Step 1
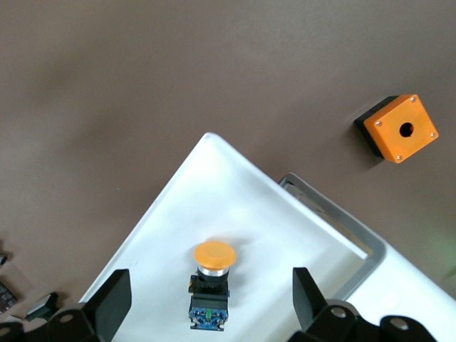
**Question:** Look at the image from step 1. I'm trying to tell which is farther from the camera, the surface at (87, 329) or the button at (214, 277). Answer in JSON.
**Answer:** {"result": "button at (214, 277)"}

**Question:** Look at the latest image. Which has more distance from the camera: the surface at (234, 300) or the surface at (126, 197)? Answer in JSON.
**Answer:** {"result": "surface at (126, 197)"}

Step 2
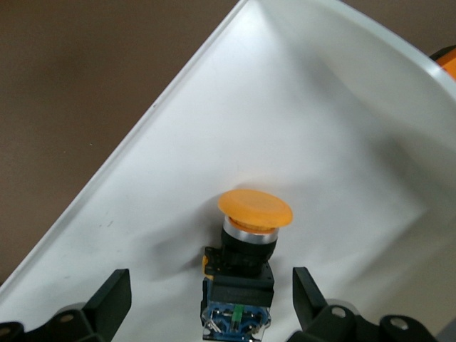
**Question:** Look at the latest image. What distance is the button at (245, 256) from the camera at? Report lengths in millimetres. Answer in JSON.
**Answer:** {"result_mm": 135}

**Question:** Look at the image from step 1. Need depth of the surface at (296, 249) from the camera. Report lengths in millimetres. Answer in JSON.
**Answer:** {"result_mm": 260}

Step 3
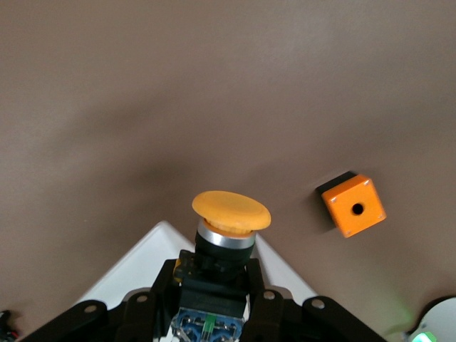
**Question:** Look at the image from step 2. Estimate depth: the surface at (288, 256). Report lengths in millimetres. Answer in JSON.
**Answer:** {"result_mm": 170}

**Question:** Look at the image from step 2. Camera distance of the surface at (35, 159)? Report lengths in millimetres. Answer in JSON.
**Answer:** {"result_mm": 350}

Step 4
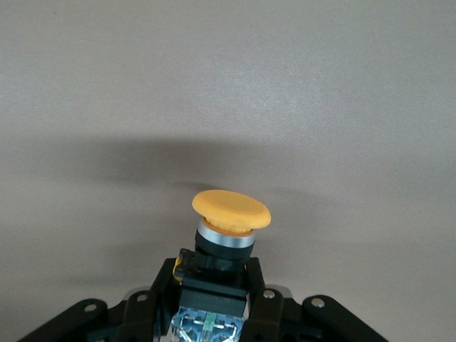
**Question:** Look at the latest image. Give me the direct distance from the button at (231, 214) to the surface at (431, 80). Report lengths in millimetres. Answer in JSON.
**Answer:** {"result_mm": 167}

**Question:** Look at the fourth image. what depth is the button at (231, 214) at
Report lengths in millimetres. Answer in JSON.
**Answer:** {"result_mm": 129}

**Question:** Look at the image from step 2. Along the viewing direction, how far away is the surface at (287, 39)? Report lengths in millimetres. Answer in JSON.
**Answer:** {"result_mm": 138}

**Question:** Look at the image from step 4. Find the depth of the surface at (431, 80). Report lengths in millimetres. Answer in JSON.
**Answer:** {"result_mm": 184}

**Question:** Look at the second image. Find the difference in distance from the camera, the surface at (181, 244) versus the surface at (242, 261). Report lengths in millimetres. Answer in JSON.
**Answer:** {"result_mm": 24}

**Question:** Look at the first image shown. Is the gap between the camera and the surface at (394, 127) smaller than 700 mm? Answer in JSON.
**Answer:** {"result": true}

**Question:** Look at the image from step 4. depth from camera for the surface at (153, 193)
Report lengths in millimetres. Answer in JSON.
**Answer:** {"result_mm": 190}

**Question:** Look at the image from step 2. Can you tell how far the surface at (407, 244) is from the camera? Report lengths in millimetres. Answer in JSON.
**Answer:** {"result_mm": 173}

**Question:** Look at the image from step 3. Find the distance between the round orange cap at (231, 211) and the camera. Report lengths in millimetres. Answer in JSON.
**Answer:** {"result_mm": 131}

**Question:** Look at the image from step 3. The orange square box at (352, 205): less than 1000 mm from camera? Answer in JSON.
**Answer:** {"result": true}

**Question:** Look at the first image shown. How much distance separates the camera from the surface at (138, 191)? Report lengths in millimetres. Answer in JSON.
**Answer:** {"result_mm": 475}

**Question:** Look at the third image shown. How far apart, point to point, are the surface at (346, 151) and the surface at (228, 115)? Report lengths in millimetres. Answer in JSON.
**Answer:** {"result_mm": 215}

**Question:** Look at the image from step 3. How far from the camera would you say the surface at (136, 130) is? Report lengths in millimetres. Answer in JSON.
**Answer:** {"result_mm": 456}

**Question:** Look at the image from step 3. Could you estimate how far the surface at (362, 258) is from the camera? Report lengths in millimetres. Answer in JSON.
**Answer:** {"result_mm": 533}

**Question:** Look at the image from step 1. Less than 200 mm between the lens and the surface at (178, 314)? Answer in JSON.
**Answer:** {"result": false}

